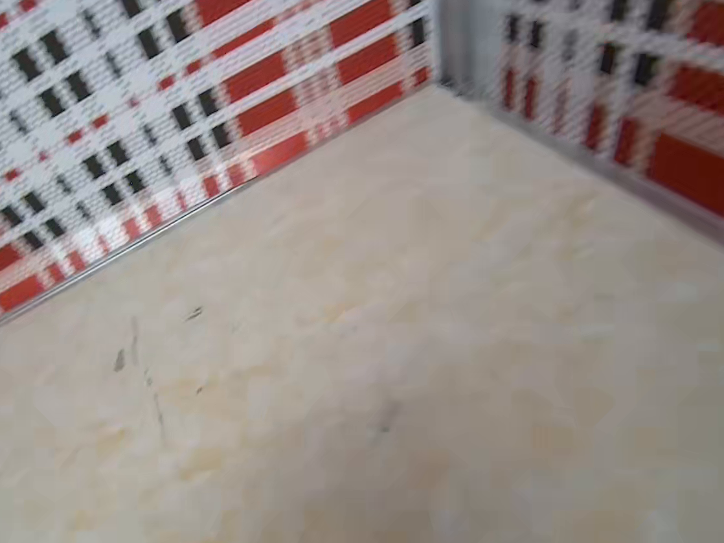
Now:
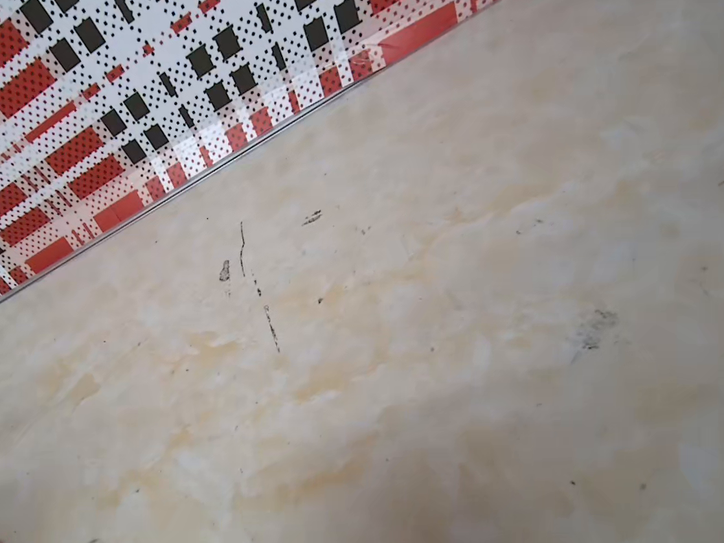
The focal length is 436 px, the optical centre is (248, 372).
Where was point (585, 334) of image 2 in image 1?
[381, 420]
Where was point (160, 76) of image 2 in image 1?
[57, 177]
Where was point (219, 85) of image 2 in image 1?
[112, 186]
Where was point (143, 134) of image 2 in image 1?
[41, 225]
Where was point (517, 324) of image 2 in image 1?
[340, 412]
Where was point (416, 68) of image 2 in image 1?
[278, 183]
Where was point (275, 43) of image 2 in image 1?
[162, 153]
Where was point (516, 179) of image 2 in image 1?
[343, 291]
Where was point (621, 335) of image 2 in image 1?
[404, 421]
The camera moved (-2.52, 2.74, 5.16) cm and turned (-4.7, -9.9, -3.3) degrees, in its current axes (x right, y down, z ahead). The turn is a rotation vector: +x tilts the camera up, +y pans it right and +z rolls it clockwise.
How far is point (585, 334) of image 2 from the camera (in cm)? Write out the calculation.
Match in image 1: (381, 420)
Lens distortion: small
With the camera's turn undone = (381, 420) rotated by (4.7, 9.9, 3.3) degrees = (465, 396)
Disparity in x = 465 - 585 = -120 px
Pixels from centre = 465 - 248 = 217 px
Depth = (focal length * move right - pixels from centre * move ahead) / disparity = (436 * (-2.52) - 217 * 5.16) / (-120) = (-1098.72 - 1119.72) / (-120) = -2218.44 / (-120) = 18.5 cm
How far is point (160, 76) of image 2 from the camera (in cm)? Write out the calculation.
Match in image 1: (57, 177)
Lens distortion: small, but non-square pixels can throw off triangulation
Depth by eye: about 43.7 cm
